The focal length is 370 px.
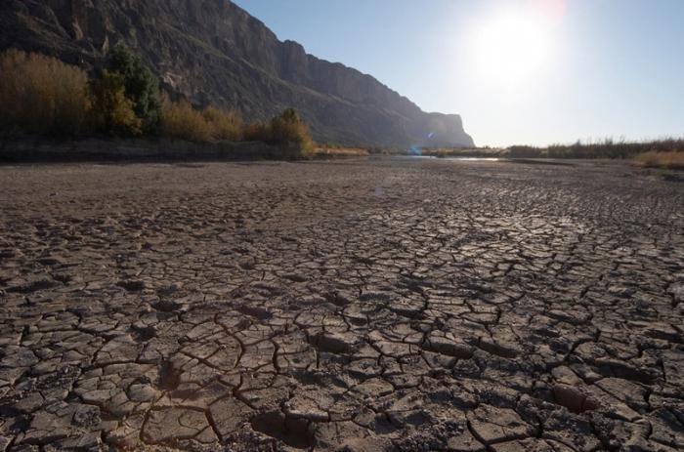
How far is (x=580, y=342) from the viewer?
2359 mm

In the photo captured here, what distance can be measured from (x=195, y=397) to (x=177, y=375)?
240mm

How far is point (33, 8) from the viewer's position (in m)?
40.2

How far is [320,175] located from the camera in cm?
1422

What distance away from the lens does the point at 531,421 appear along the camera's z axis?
1.67 meters

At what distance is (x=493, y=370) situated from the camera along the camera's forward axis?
204 cm

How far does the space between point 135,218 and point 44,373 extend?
163 inches

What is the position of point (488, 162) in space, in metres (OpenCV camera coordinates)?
(11.57, -5.03, 29.45)

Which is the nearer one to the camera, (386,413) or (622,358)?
(386,413)

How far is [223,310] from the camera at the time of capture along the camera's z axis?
2.69 metres

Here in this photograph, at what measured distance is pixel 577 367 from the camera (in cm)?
209

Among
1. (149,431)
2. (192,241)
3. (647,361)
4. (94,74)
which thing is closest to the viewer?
(149,431)

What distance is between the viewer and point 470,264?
3871 mm

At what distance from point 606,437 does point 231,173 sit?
13326mm

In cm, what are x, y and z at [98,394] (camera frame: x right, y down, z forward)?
(-116, 80, 176)

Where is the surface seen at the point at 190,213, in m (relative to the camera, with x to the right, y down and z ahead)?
(-2.51, -0.21, 6.14)

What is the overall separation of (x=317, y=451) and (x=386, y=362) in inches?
28.0

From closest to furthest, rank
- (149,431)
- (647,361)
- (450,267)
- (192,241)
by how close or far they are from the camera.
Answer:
1. (149,431)
2. (647,361)
3. (450,267)
4. (192,241)

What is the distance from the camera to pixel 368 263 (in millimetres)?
3850

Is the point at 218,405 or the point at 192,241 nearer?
the point at 218,405

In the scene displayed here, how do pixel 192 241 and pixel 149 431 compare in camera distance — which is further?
pixel 192 241

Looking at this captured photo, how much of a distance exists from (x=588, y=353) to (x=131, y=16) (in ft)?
249

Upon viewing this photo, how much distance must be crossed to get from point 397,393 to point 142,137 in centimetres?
2152
